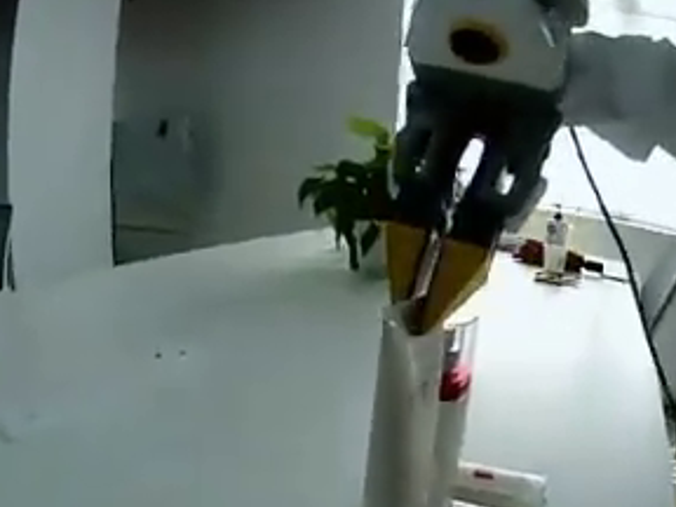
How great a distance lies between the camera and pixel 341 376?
0.58 meters

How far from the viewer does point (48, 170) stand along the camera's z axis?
2522 millimetres

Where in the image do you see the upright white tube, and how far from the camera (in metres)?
[397, 442], 0.224 metres

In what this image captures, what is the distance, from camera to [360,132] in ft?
3.88

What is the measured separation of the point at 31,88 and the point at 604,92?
294.2 cm

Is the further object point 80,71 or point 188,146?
point 188,146

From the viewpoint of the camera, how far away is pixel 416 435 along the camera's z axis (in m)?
0.23

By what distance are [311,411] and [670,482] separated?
370 mm

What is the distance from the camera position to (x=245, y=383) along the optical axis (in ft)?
1.78

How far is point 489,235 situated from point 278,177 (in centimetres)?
290.5

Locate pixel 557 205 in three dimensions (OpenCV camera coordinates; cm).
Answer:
(110.3, -27.9, 234.5)

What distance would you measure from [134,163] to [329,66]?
166.3cm

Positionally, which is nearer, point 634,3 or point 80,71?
point 634,3

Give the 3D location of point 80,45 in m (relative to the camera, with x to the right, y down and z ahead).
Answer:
(-1.531, -1.332, 2.539)

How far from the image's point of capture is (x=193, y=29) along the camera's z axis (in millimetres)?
3288

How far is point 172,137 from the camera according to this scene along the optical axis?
3.32 metres

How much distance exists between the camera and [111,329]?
70.7 centimetres

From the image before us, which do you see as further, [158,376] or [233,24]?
[233,24]
